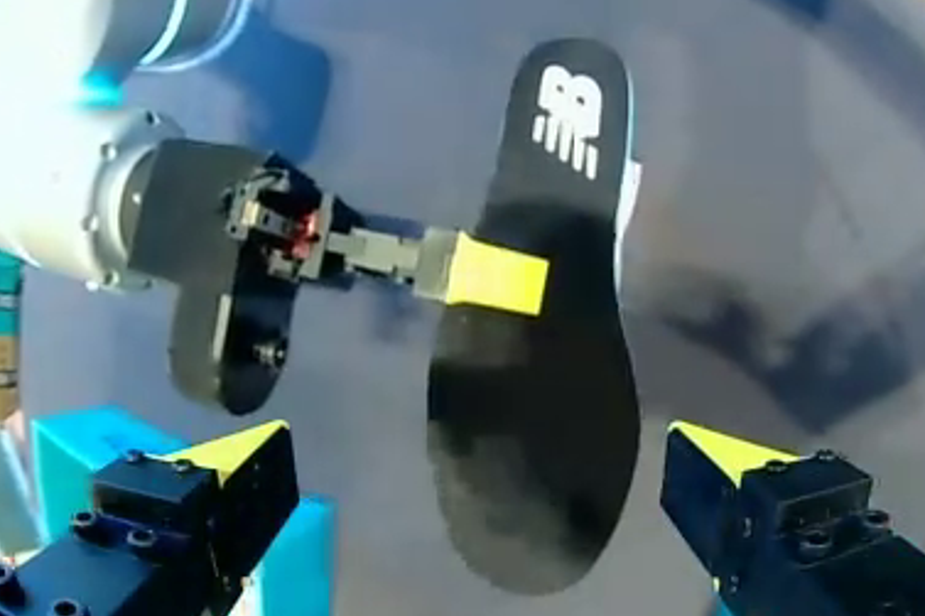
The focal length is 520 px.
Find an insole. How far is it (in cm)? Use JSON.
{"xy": [531, 401], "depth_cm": 19.9}
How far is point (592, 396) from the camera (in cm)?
19.6
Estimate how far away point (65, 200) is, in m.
0.187
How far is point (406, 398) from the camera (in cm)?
46.7
